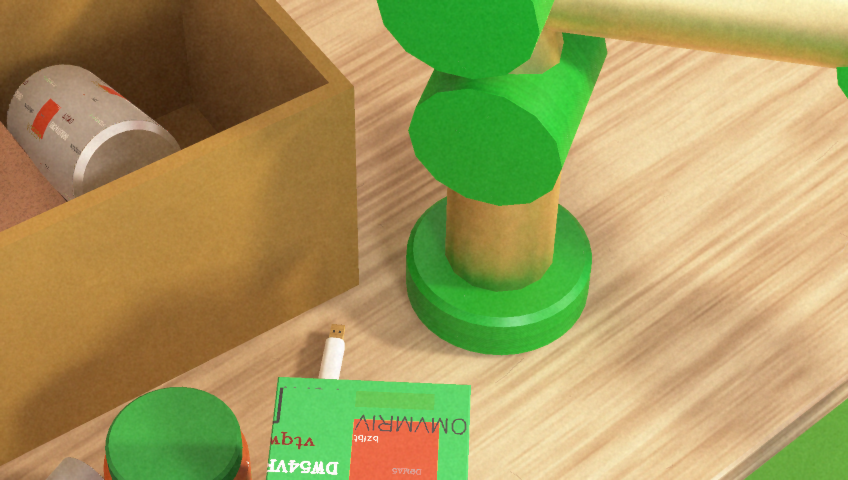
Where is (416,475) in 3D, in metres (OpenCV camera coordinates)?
(-0.003, 0.109, 0.847)

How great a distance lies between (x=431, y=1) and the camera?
89.9 cm

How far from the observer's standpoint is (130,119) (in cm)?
100.5

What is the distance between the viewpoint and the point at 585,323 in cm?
110.3

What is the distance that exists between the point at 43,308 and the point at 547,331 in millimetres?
296

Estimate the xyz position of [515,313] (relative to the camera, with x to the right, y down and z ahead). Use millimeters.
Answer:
(53, 43, 1063)

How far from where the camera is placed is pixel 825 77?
1243 millimetres

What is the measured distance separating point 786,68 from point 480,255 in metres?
0.316

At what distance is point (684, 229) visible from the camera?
1.153m

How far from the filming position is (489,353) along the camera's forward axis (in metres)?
1.082

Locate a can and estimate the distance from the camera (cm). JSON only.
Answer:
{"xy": [83, 130], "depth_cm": 100.8}

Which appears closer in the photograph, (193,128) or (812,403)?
(812,403)

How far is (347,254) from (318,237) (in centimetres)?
3.4

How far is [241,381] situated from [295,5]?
0.326m

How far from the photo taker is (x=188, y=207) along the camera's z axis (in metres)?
0.978

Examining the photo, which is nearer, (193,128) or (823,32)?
(823,32)

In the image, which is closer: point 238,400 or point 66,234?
point 66,234

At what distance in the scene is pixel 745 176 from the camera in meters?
1.183
